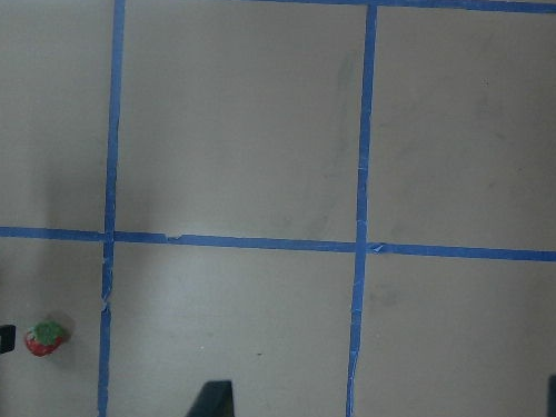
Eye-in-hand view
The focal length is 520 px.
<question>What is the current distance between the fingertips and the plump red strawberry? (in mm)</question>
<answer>440</answer>
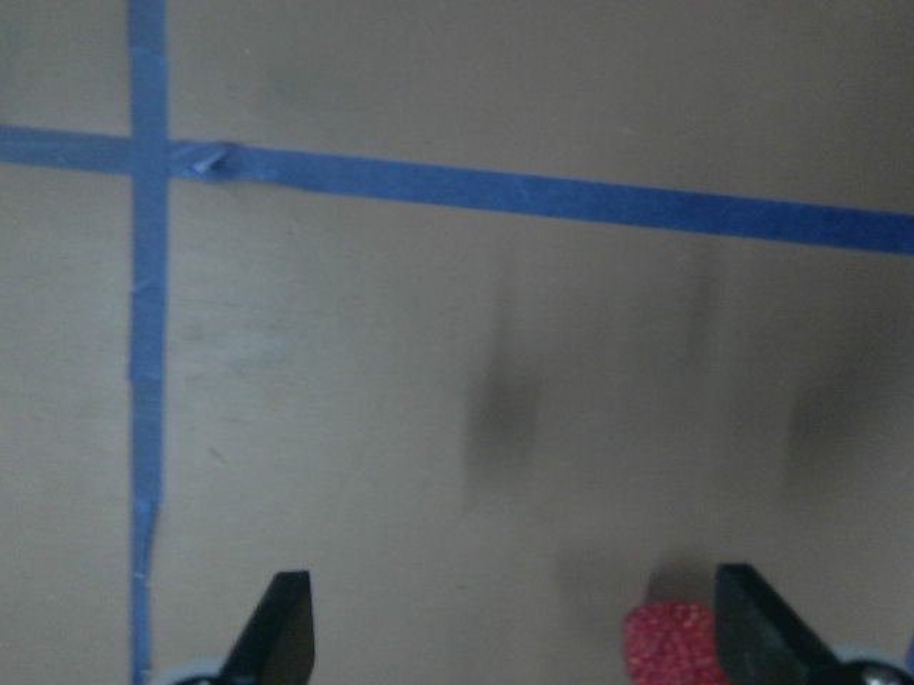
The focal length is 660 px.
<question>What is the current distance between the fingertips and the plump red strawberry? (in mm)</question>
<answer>51</answer>
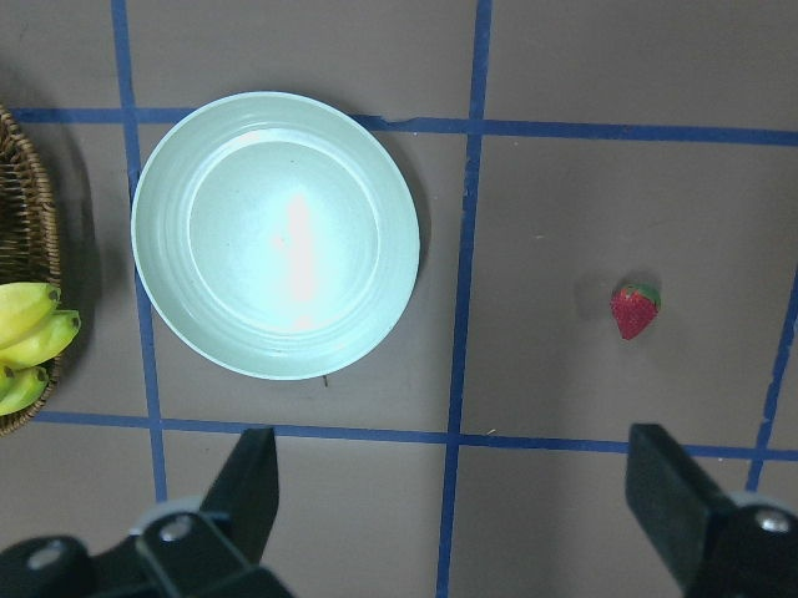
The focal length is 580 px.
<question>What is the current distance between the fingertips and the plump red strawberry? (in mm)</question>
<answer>280</answer>
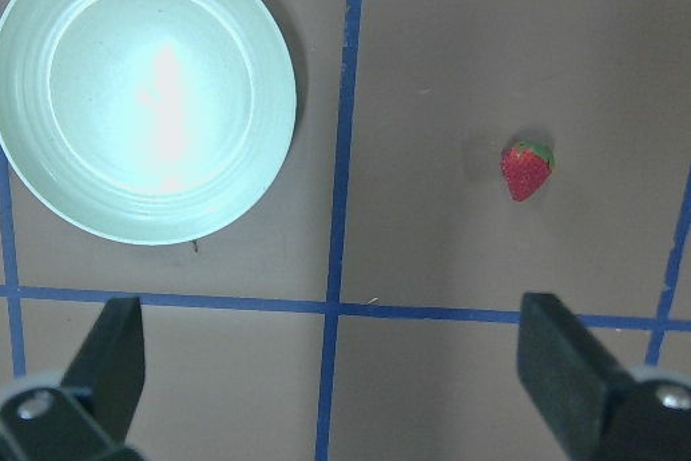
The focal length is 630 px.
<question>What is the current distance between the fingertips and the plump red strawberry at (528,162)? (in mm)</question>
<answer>280</answer>
